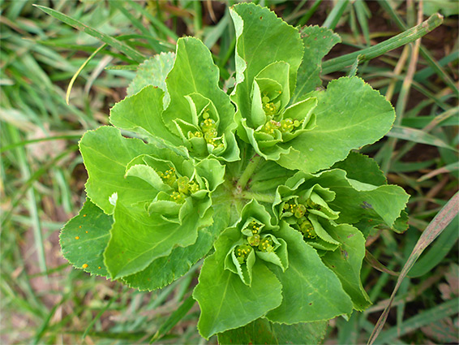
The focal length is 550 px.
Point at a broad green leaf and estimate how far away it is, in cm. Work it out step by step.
Pixel: (260, 52)
Edge pixels: (242, 138), (268, 10)
Apparent span = √((268 - 242)² + (138 - 10)²) = 131 px
Physical span ≈ 2.4 cm
Distance = focal length · physical span / apparent span = 550 · 2.4 / 131 = 10.1 cm
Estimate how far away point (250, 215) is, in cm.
9.7
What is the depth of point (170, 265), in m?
0.10
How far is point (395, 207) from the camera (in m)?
0.09
